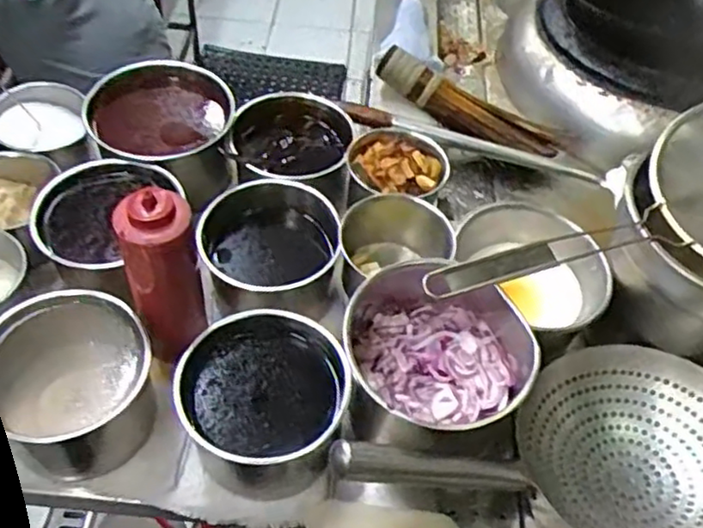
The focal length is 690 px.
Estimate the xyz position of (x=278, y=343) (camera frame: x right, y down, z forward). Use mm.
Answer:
(-73, 79, 684)

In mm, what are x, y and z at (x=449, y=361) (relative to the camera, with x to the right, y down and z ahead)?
(98, 97, 683)

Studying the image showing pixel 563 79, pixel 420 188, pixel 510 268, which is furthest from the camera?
pixel 563 79

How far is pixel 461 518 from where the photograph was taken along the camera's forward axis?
0.679 m

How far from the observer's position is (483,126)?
1.007m

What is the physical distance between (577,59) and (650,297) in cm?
47.2

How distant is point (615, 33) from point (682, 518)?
2.255 feet

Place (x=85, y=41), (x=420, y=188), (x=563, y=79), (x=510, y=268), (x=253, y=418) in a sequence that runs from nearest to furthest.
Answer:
(x=510, y=268)
(x=253, y=418)
(x=420, y=188)
(x=563, y=79)
(x=85, y=41)

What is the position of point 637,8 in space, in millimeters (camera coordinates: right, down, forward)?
(482, -431, 1158)

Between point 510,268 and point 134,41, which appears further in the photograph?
point 134,41

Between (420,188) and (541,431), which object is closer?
(541,431)

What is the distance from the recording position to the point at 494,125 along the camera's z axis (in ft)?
3.321

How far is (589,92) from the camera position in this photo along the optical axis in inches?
39.79

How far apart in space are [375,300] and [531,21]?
2.078 feet

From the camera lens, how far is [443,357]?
0.684 metres

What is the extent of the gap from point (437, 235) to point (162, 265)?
1.016 ft

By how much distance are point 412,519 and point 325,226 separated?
367mm

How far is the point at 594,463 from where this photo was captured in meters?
0.709

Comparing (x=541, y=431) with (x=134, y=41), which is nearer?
(x=541, y=431)

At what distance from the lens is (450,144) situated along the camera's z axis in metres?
0.946

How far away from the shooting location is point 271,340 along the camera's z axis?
0.684 meters

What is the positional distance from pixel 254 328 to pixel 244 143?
32.7 centimetres

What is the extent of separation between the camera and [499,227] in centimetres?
80.3
